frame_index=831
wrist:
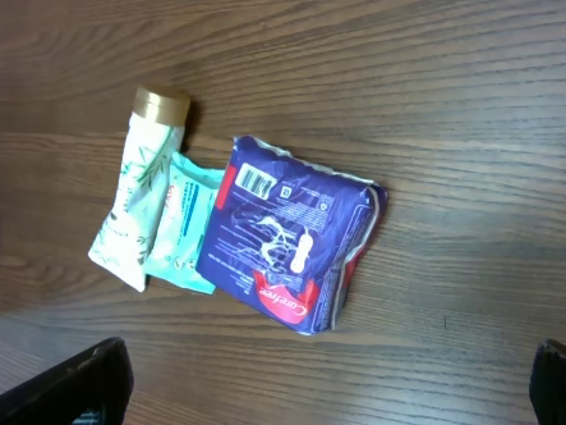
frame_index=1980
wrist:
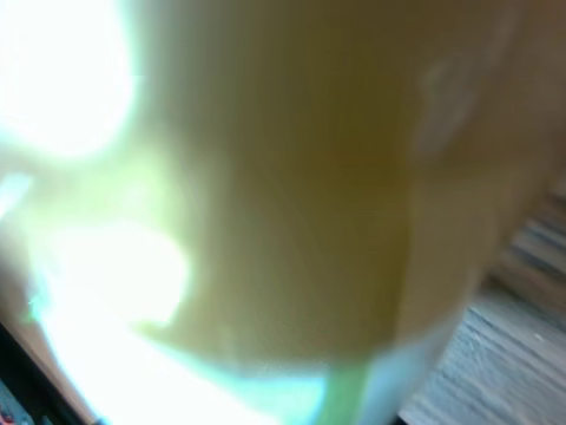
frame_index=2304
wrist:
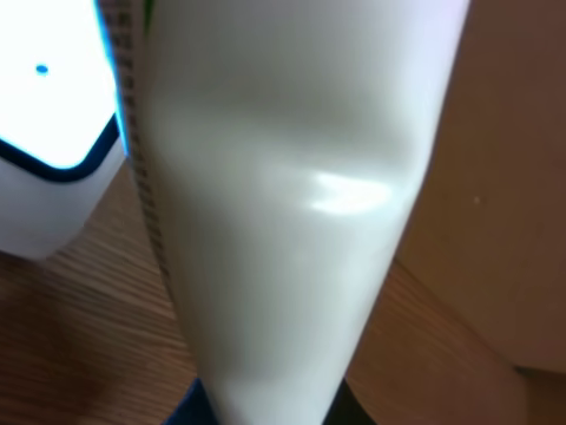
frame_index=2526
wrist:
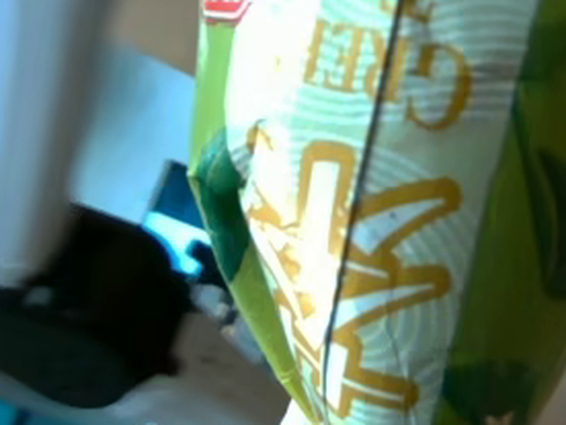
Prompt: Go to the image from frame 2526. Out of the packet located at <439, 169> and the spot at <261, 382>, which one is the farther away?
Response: The spot at <261, 382> sits farther back.

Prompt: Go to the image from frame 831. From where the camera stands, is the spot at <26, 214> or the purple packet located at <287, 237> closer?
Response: The purple packet located at <287, 237> is closest.

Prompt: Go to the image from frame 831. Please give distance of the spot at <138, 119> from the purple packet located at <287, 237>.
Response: approx 18.3 centimetres

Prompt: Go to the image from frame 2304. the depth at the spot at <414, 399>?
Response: Roughly 41.6 centimetres.

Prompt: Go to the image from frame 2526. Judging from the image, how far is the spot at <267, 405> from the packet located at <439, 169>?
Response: About 38.5 centimetres.

